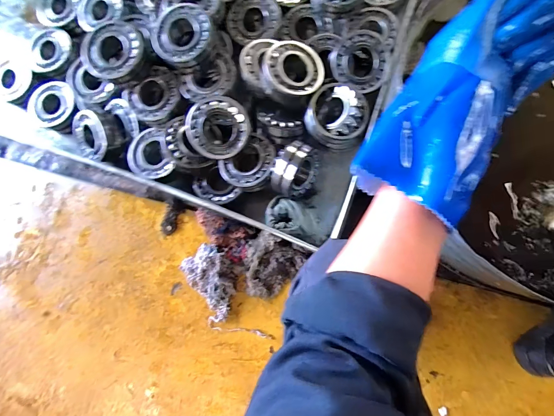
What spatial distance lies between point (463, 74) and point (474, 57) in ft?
0.06

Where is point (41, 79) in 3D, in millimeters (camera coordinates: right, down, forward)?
(-512, -282, 698)

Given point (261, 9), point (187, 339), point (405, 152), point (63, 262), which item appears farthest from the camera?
point (63, 262)

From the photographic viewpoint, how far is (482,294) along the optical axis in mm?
708

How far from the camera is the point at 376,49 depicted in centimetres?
59.1

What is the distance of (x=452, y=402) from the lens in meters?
0.70

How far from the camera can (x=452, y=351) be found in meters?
0.71

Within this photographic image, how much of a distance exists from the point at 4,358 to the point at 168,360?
0.51 m

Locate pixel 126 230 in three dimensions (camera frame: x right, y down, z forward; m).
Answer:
(-0.401, 0.059, 0.851)

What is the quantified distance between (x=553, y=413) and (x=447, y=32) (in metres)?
0.85

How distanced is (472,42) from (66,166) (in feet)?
3.17

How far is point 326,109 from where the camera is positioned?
61.2 cm

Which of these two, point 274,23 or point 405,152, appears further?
point 274,23

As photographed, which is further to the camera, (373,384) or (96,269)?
(96,269)

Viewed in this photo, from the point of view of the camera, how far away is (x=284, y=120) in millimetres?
637

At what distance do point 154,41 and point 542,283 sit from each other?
74.1 centimetres

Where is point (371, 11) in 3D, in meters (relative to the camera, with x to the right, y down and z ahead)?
(0.199, -0.409, 0.636)

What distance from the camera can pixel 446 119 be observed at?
23.5 centimetres

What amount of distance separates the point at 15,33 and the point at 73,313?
74.1cm

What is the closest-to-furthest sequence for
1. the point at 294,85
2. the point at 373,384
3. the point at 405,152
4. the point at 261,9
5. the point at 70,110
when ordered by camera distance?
the point at 373,384 → the point at 405,152 → the point at 294,85 → the point at 261,9 → the point at 70,110

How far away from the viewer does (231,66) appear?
60.6 centimetres

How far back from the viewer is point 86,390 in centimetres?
86.2
